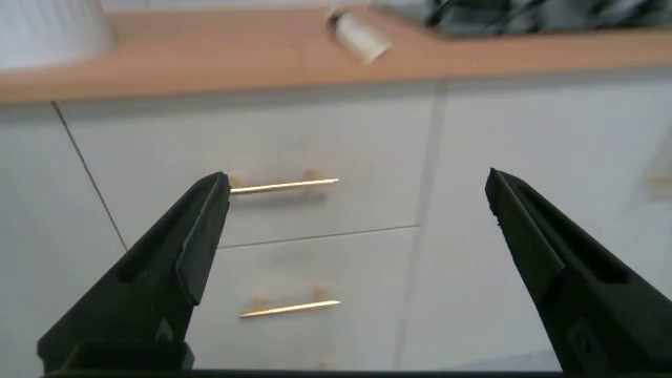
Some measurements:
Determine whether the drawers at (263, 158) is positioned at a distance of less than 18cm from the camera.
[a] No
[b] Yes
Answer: a
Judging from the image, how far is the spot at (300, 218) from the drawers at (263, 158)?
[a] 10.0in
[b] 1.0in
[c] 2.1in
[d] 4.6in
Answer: d
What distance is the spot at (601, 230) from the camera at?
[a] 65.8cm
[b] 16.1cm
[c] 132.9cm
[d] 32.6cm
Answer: a
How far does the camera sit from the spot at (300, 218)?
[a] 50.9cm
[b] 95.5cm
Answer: a
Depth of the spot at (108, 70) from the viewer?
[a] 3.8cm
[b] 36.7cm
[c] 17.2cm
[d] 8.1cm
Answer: b
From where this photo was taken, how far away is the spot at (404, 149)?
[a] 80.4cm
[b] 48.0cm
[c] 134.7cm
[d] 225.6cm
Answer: b
